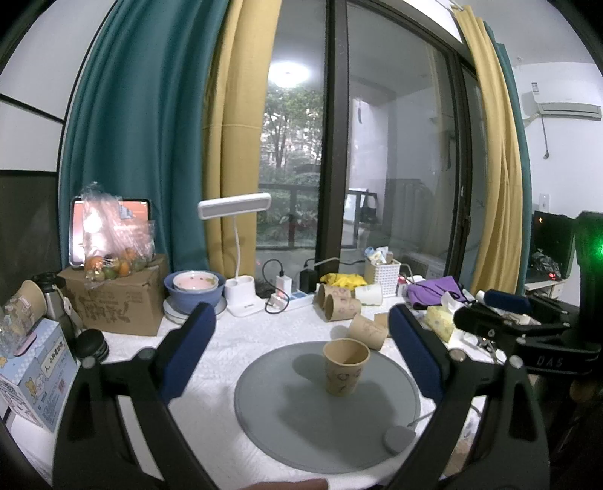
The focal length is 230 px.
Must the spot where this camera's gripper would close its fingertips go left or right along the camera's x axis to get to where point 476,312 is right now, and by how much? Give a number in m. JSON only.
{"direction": "right", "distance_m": 0.132}

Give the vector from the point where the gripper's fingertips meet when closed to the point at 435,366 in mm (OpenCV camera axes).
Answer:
(50, 10, -65)

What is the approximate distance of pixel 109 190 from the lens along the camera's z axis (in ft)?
1.530

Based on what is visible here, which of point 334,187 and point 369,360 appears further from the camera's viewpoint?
point 334,187

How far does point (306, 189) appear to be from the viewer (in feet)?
2.609

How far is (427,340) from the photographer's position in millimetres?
78

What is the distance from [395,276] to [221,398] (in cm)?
62.3

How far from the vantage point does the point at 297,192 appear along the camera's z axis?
2.583 feet

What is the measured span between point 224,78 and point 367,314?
2.412 feet

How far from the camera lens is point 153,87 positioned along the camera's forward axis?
16.47 inches

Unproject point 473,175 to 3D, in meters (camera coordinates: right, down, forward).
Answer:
(1.011, -0.402, 1.017)

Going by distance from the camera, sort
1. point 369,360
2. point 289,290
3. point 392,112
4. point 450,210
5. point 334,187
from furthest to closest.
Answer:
point 450,210 → point 392,112 → point 334,187 → point 289,290 → point 369,360

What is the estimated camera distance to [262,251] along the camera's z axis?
0.786 m

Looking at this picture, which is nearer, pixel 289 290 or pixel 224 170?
pixel 224 170

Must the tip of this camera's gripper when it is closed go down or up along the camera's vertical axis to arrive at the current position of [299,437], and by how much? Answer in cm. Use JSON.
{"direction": "down", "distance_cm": 23.1}

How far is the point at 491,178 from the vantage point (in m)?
0.845

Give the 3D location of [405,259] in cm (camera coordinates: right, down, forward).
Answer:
(51.4, 7.2, 104.3)

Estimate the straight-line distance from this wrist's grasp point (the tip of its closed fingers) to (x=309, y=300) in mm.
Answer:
562

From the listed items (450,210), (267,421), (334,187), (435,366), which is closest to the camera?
(435,366)

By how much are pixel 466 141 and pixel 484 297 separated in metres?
1.253

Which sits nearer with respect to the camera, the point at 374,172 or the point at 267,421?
the point at 267,421

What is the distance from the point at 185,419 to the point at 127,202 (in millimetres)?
533

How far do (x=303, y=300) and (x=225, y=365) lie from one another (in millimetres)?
327

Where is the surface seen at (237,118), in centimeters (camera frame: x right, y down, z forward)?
(-15.2, -31.0, 49.3)

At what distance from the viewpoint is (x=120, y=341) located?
0.358 meters

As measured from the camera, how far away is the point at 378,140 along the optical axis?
32.49 inches

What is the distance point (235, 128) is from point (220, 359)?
52.0 centimetres
